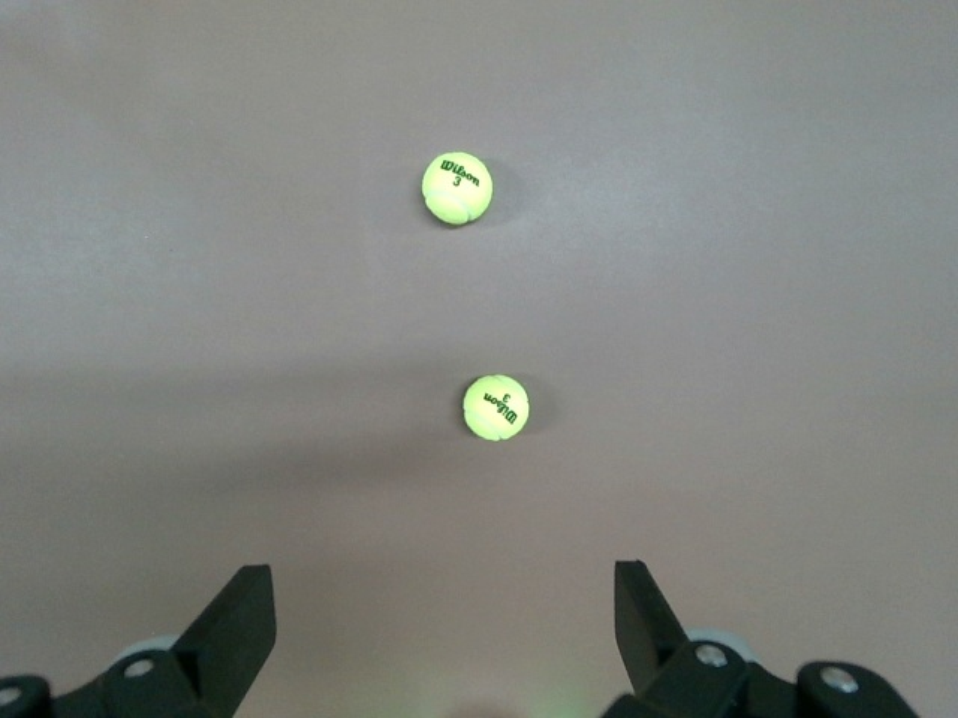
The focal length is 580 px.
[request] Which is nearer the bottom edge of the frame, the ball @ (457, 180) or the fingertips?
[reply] The fingertips are closer to the bottom edge than the ball @ (457, 180).
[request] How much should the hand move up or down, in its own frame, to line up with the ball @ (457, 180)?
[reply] It's 185 mm up.
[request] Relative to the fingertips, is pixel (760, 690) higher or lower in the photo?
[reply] Pixel (760, 690) is lower in the photo.
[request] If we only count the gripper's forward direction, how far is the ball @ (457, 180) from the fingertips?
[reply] Around 408 mm forward.
